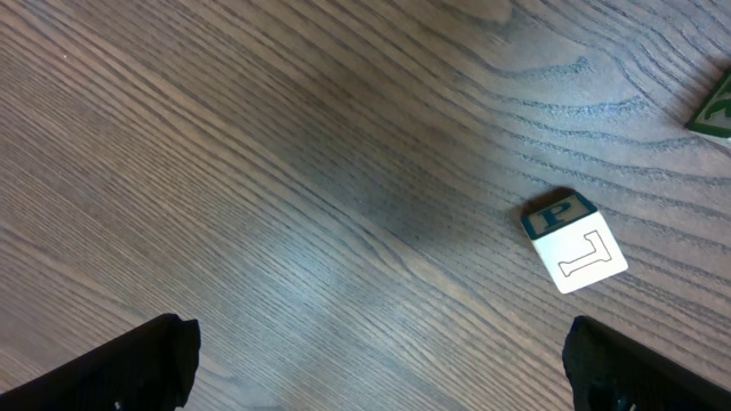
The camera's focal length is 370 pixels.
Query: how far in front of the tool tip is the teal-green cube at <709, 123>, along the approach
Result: Around 3.0 in
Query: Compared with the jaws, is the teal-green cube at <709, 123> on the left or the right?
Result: Right
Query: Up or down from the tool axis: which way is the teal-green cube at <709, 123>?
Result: Up
